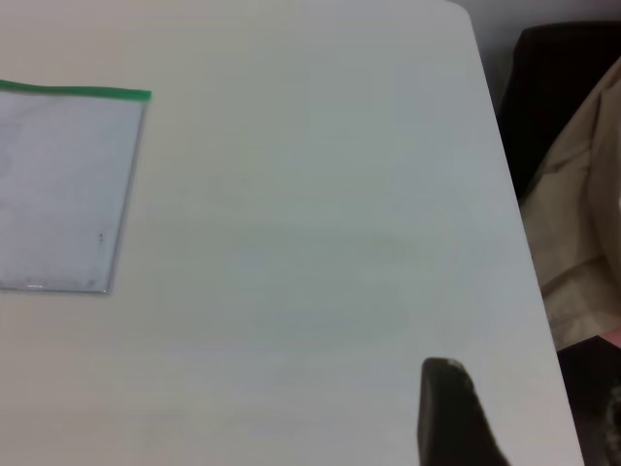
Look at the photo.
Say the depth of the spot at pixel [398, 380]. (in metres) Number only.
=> 0.445
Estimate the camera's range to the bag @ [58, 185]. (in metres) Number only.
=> 0.495
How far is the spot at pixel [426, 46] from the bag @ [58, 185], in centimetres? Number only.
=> 40.3
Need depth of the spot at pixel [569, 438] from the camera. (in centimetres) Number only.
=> 43.6
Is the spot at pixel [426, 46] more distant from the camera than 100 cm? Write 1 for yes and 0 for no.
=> 0
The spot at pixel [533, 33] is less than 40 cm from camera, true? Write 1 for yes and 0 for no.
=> 0
